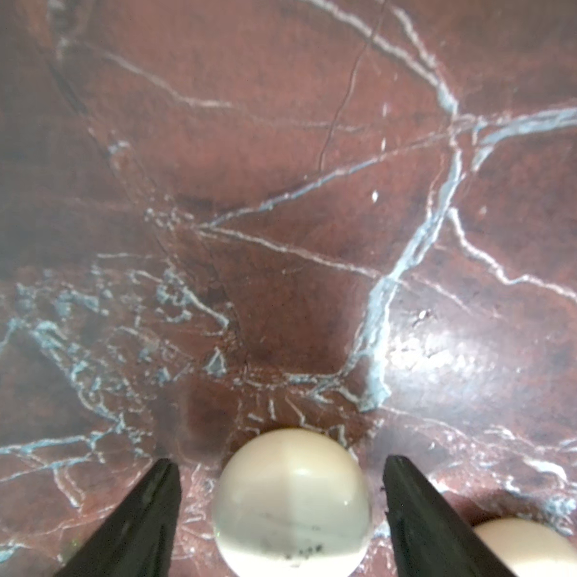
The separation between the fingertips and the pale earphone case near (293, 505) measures 0.4 inches.
